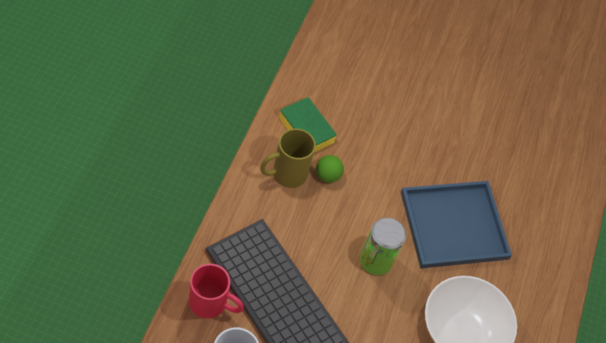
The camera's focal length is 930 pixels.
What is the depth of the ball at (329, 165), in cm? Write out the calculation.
Actual size ≈ 5.5 cm
Opposite edges: (329, 155), (329, 182)
Size in pixels = 182 − 155 = 27 px
Depth = focal length × actual size / size in pixels = 930 × 5.5 / 27 = 189.4 cm
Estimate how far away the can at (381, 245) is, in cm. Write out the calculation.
Actual size ≈ 6.4 cm
Opposite edges: (367, 239), (398, 253)
Size in pixels = √((398 − 367)² + (253 − 239)²) = 34 px
Depth = focal length × actual size / size in pixels = 930 × 6.4 / 34 = 175.1 cm
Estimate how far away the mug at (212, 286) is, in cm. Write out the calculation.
Actual size ≈ 9.7 cm
Opposite edges: (208, 263), (218, 315)
Size in pixels = √((218 − 208)² + (315 − 263)²) = 53 px
Depth = focal length × actual size / size in pixels = 930 × 9.7 / 53 = 170.2 cm
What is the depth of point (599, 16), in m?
2.28
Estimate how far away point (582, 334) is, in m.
2.84
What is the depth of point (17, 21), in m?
3.17
